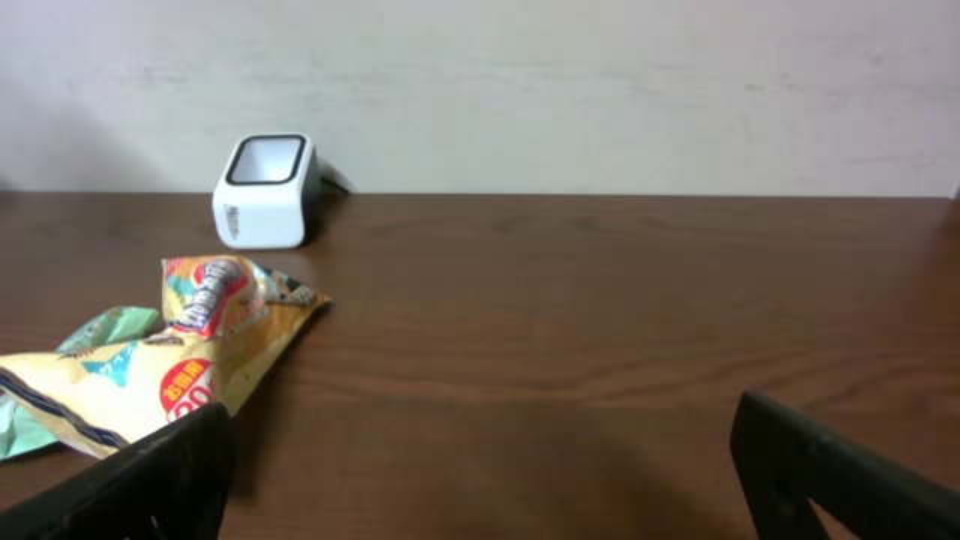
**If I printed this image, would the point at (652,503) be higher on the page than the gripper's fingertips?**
No.

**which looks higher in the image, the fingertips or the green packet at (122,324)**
The green packet at (122,324) is higher in the image.

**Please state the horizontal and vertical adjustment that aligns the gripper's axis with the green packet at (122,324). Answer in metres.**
You'd move 0.258 m to the left and 0.111 m down.

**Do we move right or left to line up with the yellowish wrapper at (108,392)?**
Left!

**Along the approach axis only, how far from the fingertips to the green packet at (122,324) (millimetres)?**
227 mm in the pointing direction.

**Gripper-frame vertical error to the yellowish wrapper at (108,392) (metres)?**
The gripper should go 0.076 m down.

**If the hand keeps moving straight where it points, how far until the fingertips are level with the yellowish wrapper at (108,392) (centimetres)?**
About 10.9 cm along the axis.

